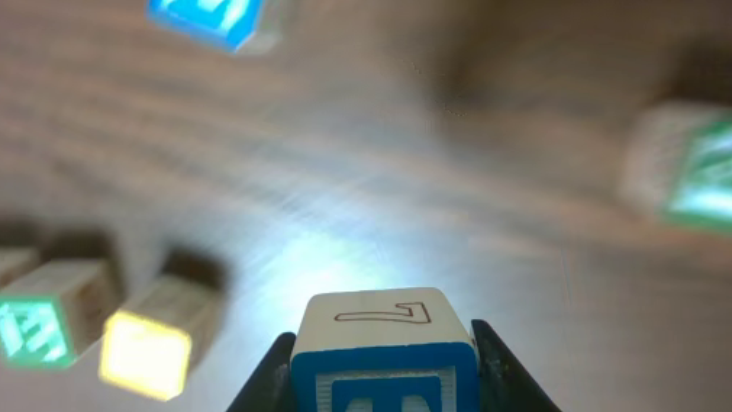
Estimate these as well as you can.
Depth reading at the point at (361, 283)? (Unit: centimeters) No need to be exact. 18
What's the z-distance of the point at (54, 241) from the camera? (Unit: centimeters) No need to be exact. 20
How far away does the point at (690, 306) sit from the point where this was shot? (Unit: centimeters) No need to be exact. 17
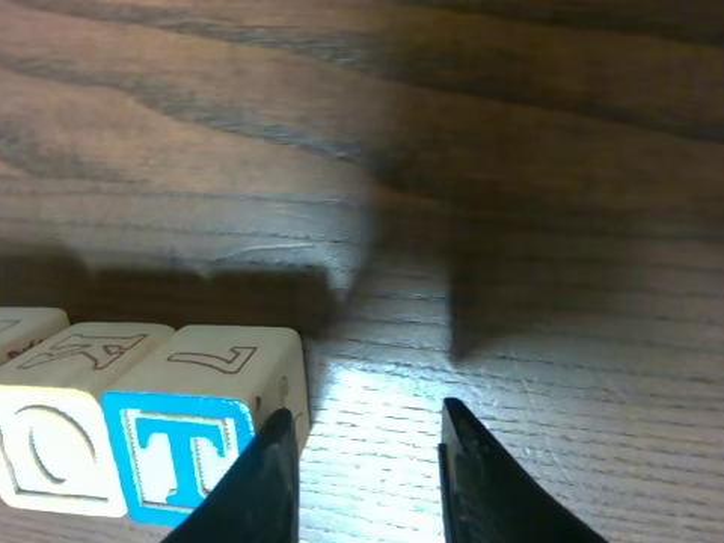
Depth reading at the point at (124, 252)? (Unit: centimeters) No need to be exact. 11
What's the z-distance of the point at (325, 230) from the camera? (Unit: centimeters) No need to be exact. 10
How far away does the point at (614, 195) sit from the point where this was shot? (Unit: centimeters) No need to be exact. 9
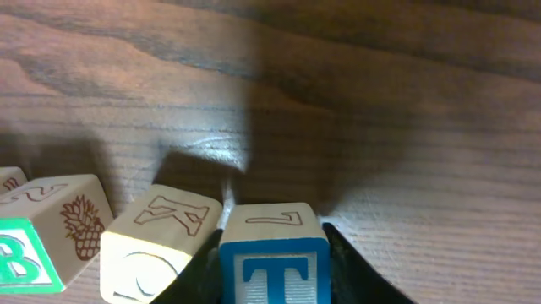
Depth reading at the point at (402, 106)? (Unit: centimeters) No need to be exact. 9
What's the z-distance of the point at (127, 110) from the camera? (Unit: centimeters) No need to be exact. 10
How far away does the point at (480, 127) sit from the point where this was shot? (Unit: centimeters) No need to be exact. 9
